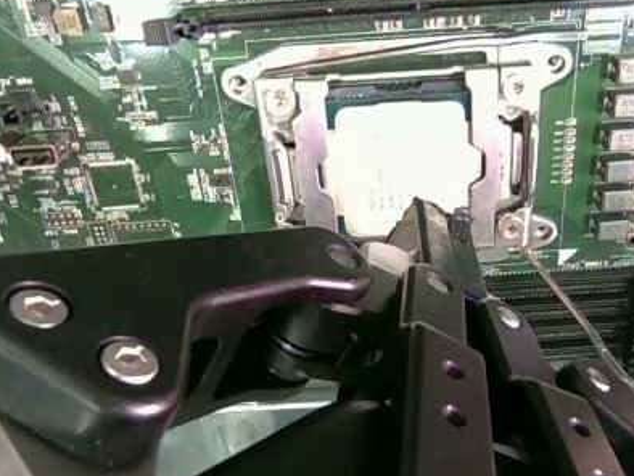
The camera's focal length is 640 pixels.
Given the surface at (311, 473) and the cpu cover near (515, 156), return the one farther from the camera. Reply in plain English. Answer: Checking the surface at (311, 473) against the cpu cover near (515, 156), the farther from the camera turns out to be the cpu cover near (515, 156).
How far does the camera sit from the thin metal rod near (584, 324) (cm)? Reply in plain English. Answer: In this image, the depth of the thin metal rod near (584, 324) is roughly 21.9 cm.
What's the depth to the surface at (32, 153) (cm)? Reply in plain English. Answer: As far as I can tell, the surface at (32, 153) is 19.9 cm from the camera.
